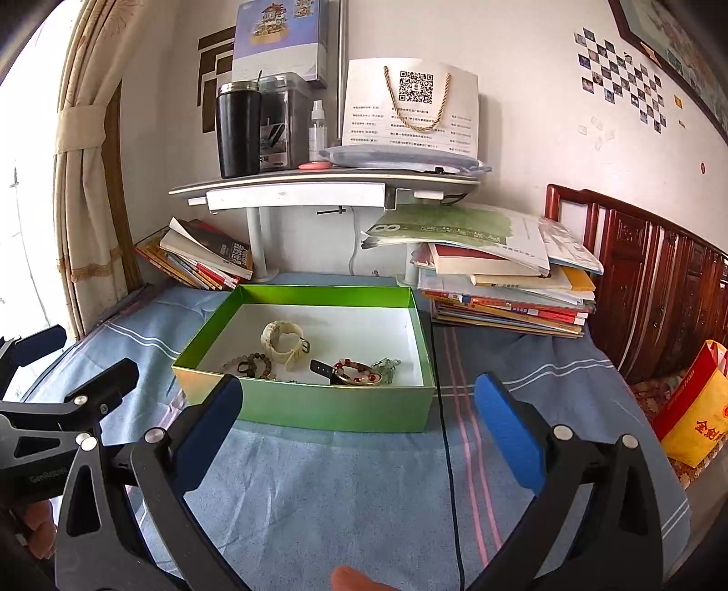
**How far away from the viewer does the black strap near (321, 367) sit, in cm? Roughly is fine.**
35 centimetres.

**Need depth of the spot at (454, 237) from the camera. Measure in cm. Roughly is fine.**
34 centimetres.

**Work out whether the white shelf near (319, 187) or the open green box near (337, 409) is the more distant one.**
The white shelf.

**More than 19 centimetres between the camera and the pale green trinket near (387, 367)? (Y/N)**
Y.

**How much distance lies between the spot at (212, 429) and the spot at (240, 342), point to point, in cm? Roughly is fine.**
35 centimetres.

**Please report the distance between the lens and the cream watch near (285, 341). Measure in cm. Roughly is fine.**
41 centimetres.

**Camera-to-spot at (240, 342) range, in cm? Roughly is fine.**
40 centimetres.

